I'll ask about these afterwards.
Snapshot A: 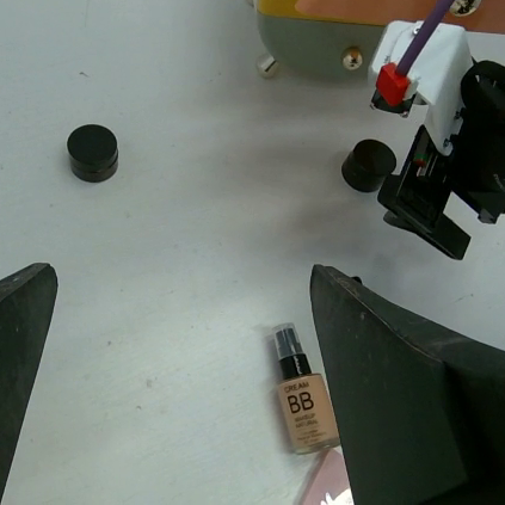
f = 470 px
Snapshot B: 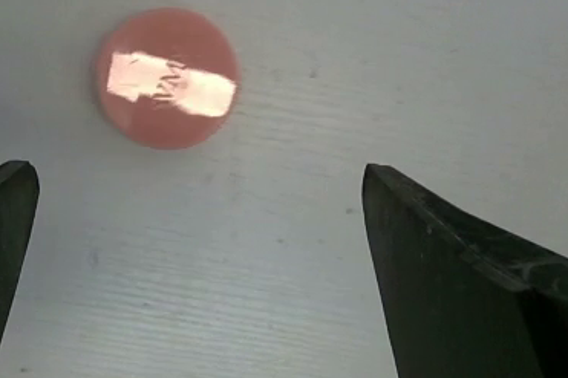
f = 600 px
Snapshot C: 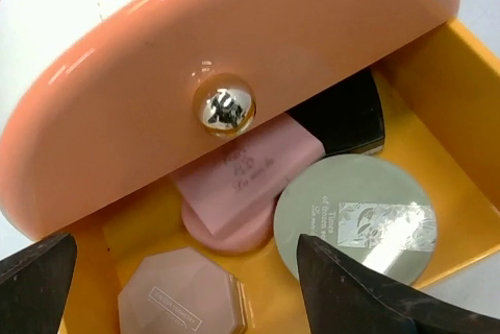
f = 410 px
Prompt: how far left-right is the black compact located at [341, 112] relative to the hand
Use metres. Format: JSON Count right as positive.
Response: {"right_m": 0.085}

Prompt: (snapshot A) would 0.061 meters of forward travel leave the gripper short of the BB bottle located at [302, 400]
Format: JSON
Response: {"estimate": false}

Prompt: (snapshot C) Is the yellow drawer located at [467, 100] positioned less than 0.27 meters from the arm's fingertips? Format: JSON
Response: {"estimate": true}

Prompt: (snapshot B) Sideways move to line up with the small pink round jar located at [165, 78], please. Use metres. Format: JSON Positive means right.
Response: {"right_m": -0.014}

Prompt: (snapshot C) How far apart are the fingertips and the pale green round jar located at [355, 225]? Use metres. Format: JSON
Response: {"estimate_m": 0.093}

